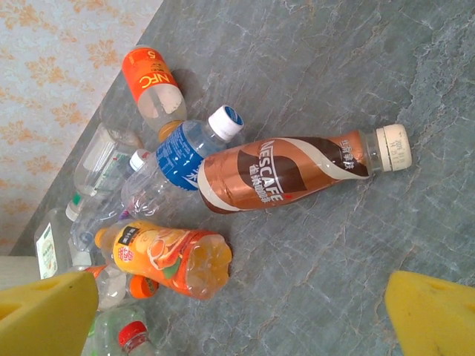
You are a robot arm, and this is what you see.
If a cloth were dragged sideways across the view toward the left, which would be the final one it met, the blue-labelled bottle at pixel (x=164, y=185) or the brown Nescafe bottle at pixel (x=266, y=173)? the blue-labelled bottle
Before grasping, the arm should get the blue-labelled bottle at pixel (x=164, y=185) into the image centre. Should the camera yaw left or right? left
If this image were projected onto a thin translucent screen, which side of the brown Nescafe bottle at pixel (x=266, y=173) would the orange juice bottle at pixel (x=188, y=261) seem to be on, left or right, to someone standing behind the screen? right
